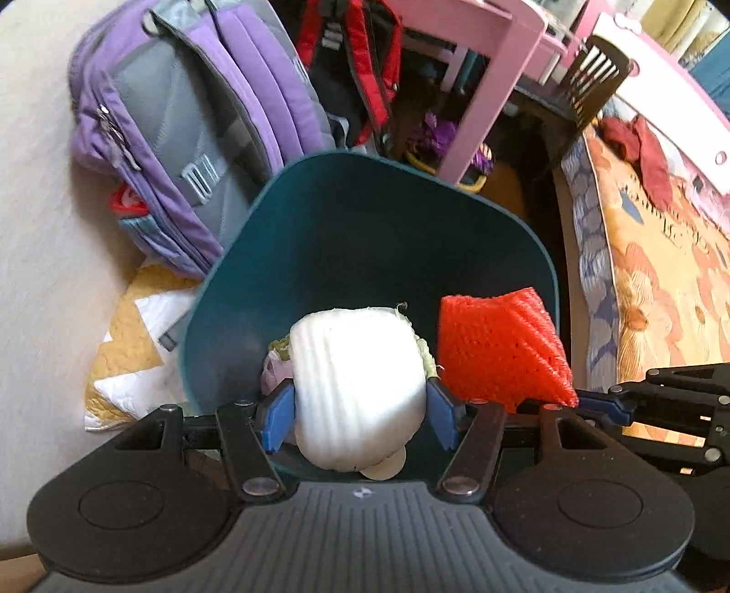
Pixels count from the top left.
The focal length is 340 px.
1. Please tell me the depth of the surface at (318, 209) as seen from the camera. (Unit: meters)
0.282 m
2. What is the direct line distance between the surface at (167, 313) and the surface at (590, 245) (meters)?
1.023 m
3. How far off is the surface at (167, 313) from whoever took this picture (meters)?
0.439 m
